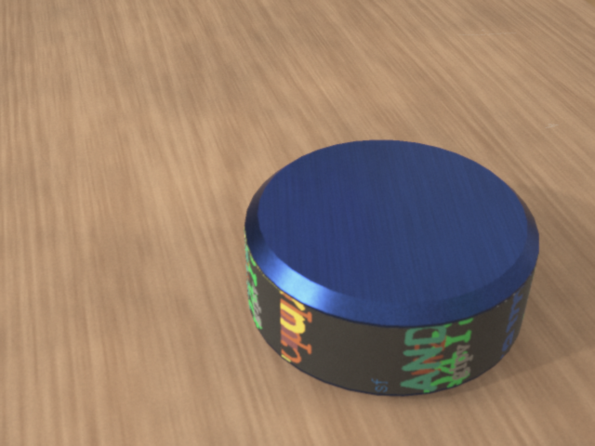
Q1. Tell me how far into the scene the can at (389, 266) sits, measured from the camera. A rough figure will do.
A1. 8 inches

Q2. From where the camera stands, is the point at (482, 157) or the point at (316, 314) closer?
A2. the point at (316, 314)

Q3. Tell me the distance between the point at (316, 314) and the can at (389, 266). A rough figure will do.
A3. 1 inch

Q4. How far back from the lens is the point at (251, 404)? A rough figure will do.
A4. 9 inches

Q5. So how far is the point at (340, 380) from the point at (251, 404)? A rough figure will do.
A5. 1 inch

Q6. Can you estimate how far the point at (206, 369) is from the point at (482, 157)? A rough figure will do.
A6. 6 inches

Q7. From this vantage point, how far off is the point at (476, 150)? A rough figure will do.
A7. 13 inches

